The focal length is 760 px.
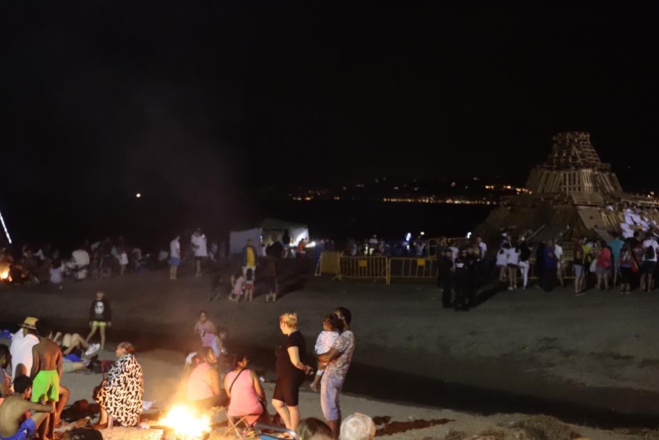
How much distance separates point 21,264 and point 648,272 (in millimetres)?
25897

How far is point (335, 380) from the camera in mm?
8937

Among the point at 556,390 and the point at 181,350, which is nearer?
the point at 556,390

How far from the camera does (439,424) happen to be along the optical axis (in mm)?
12324

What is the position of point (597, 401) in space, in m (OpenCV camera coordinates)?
(5.37, 3.63, 15.18)

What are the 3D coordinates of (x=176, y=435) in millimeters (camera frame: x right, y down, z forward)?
(-2037, 2876, 10103)

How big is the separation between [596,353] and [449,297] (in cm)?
577

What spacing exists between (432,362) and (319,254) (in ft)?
47.8

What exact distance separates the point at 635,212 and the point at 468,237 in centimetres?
712

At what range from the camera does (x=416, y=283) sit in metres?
27.6

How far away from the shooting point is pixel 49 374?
10.1 metres

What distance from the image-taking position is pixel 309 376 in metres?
17.6

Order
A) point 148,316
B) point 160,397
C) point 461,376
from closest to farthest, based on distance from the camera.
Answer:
point 160,397 → point 461,376 → point 148,316

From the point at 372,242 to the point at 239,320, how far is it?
453 inches

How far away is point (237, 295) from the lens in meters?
26.1

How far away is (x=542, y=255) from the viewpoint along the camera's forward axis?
77.5ft

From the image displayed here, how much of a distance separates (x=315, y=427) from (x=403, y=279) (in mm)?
22390

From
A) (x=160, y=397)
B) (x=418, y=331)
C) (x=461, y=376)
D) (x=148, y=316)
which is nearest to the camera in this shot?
(x=160, y=397)

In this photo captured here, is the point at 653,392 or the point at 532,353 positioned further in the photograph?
the point at 532,353

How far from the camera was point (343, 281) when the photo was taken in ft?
94.0

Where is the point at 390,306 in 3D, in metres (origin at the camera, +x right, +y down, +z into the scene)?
(1.92, 2.72, 23.85)

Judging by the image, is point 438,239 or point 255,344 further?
point 438,239

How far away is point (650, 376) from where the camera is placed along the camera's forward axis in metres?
16.2
